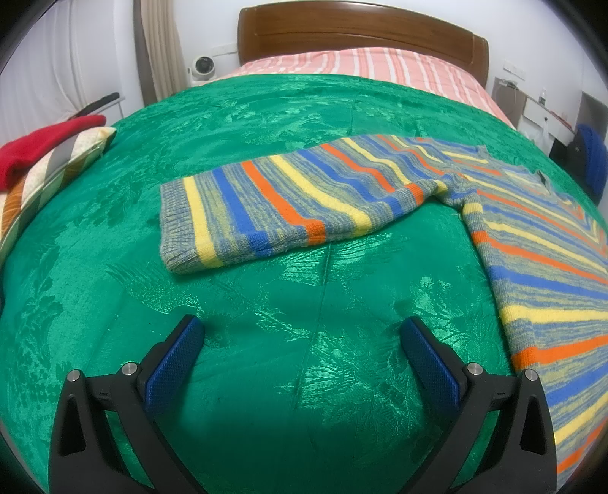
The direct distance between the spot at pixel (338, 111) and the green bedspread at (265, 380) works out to 35.3 centimetres.
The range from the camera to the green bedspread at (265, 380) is 8.1 centimetres.
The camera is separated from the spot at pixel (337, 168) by 17.0 centimetres.
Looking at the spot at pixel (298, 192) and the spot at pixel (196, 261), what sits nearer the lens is the spot at pixel (196, 261).
